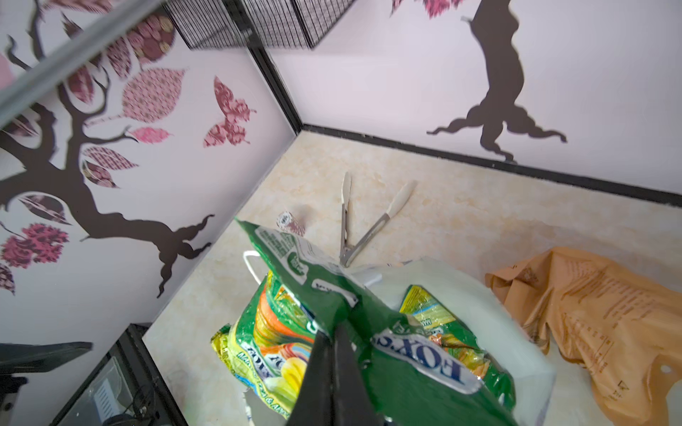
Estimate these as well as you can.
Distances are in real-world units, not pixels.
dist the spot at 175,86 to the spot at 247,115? 0.195m
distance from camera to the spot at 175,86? 0.562m
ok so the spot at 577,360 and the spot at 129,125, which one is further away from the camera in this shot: The spot at 129,125
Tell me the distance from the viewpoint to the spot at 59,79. 0.402m
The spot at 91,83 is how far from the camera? 0.454m
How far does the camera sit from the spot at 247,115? 0.720m
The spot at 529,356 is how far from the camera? 0.171m
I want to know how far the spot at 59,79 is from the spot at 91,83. 0.056m
